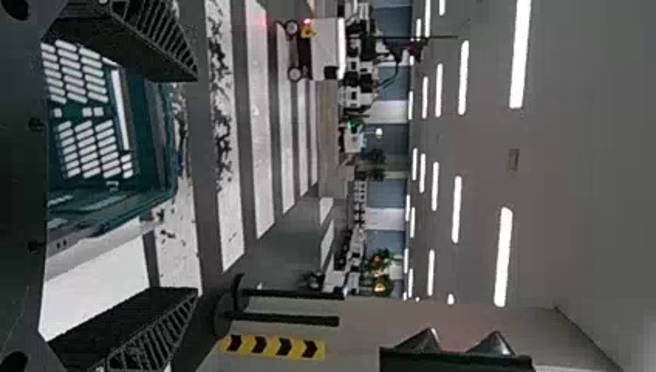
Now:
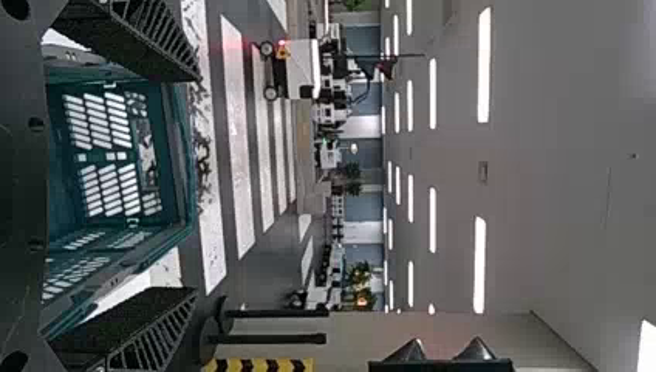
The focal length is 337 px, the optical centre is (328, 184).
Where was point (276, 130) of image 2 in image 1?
[299, 112]
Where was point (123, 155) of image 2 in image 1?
[99, 111]
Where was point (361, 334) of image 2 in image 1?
[375, 319]
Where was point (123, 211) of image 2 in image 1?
[101, 173]
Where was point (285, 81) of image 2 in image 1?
[310, 61]
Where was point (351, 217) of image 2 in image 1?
[374, 203]
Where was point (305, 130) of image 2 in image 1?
[329, 113]
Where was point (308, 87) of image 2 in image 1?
[333, 68]
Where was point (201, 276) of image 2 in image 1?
[219, 253]
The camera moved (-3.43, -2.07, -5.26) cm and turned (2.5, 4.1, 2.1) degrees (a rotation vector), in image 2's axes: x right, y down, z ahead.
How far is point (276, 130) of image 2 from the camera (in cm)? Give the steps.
In image 1: (299, 112)
Lens distortion: small
With the camera's turn undone = (299, 112) rotated by (-2.5, -4.1, -2.1) degrees = (272, 128)
Parallax in x = 272 - 276 = -4 px, too small to triangulate
Depth: about 496.4 cm
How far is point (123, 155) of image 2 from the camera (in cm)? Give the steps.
In image 1: (99, 111)
Lens distortion: small
With the camera's turn undone = (99, 111) rotated by (-2.5, -4.1, -2.1) degrees = (62, 132)
Parallax in x = 62 - 123 = -61 px
Pixels from centre = 62 - 328 = -266 px
Depth = (focal length * move right - pixels from centre * move ahead) / parallax = (337 * (-3.43) - (-266) * (-5.26)) / (-61) = (-1155.91 - 1399.16) / (-61) = -2555.07 / (-61) = 41.9 cm
